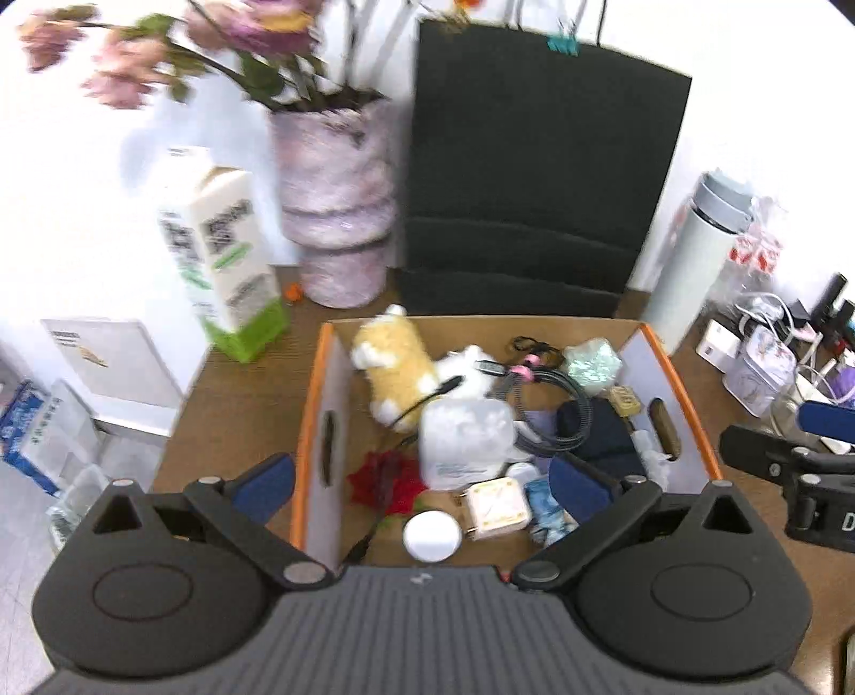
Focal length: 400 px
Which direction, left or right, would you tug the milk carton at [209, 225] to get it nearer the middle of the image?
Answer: right
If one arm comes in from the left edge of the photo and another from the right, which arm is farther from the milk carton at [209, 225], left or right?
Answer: right
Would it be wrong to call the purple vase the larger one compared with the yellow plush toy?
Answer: no
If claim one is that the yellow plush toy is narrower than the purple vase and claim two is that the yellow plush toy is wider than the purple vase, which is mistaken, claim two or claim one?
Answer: claim two
